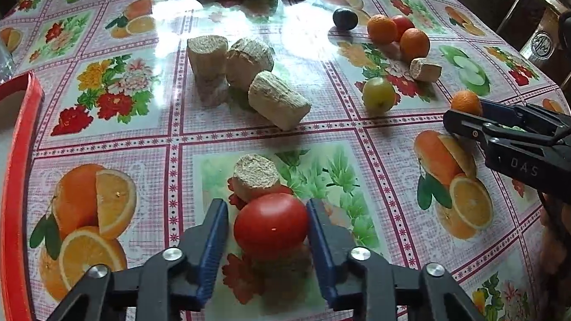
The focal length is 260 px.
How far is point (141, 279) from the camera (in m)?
0.06
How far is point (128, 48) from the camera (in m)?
0.22
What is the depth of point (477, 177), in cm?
15.1
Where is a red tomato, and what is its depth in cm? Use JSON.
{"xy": [272, 223], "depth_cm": 10.1}
